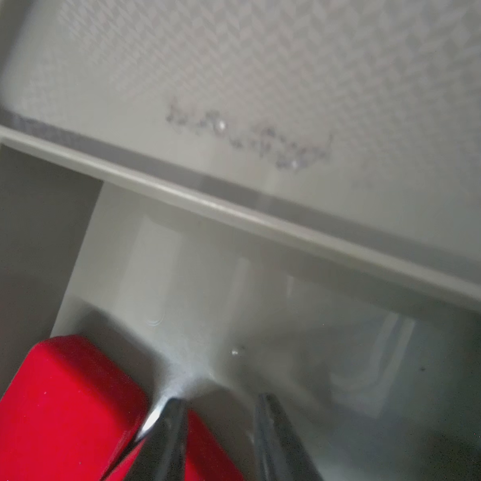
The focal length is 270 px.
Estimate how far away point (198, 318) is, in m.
0.119
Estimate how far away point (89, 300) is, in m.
0.129
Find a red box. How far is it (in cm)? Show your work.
Pixel: (67, 416)
Edge pixels: (6, 390), (118, 456)
Span in the image = √((118 - 6)² + (456 - 390)²) = 130 px
True span ≈ 5.3 cm
Distance from the camera = focal length · true span / span in the image = 270 · 5.3 / 130 = 11.0 cm
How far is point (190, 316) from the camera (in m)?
0.120
